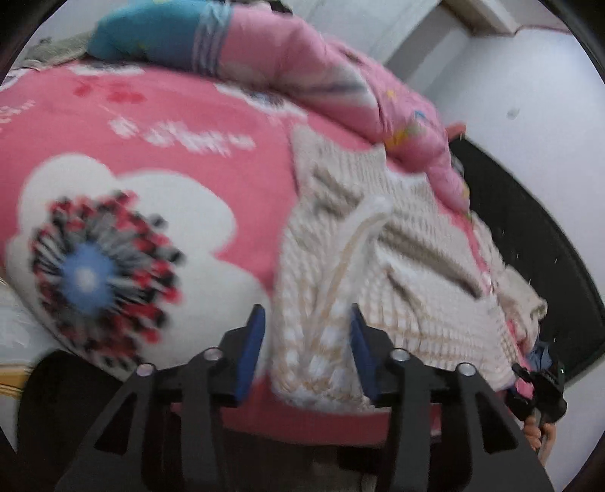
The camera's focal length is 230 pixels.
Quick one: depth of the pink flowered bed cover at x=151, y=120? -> 7.8 inches
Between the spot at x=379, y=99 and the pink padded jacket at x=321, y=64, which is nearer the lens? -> the pink padded jacket at x=321, y=64
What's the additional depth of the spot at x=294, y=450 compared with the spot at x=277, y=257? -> 11.5 inches
